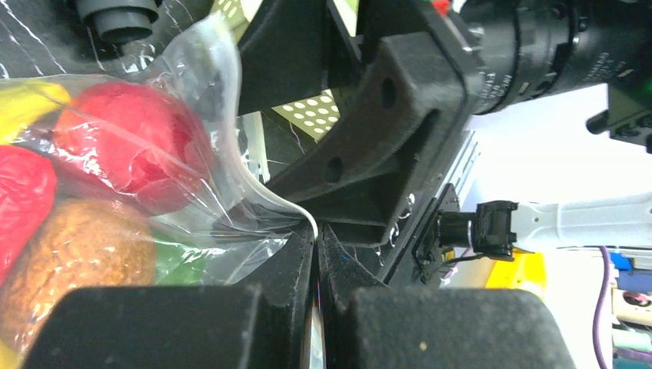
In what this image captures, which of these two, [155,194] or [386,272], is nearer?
[155,194]

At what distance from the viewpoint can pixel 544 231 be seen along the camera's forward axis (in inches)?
17.25

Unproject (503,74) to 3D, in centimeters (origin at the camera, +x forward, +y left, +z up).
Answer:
(12.8, -7.1, 4.4)

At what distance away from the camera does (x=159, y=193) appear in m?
0.147

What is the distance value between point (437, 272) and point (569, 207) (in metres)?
0.242

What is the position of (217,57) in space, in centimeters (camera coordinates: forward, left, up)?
(15.3, 4.7, 6.0)

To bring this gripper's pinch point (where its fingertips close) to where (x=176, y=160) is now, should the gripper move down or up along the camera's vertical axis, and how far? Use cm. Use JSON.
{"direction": "up", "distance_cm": 3.0}

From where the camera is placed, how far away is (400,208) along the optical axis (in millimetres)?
122

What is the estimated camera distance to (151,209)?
0.486 ft

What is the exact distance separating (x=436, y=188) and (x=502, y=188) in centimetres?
30.5

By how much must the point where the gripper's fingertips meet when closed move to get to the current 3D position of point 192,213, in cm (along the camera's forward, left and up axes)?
(0.2, 5.6, 0.6)

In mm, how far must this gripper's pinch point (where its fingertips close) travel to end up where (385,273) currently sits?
349

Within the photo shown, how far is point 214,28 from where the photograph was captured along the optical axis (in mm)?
154

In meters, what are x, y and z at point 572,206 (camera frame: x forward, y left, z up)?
(0.408, -0.314, -0.023)

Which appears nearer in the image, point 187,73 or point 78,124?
point 78,124

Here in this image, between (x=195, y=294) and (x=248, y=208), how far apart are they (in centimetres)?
10.8

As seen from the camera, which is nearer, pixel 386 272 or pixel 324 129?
pixel 324 129

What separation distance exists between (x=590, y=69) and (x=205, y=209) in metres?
0.174

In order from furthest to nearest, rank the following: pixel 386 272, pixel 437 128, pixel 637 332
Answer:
pixel 637 332, pixel 386 272, pixel 437 128

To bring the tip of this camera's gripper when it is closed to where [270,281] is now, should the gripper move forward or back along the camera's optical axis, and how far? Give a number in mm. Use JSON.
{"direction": "back", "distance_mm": 71}

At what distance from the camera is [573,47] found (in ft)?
0.412

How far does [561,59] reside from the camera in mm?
130

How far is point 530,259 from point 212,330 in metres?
1.175

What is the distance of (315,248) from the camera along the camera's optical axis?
0.109m

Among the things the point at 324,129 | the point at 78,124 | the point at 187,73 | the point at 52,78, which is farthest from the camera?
the point at 324,129

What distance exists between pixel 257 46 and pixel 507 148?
740 mm

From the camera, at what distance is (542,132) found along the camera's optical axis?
684mm
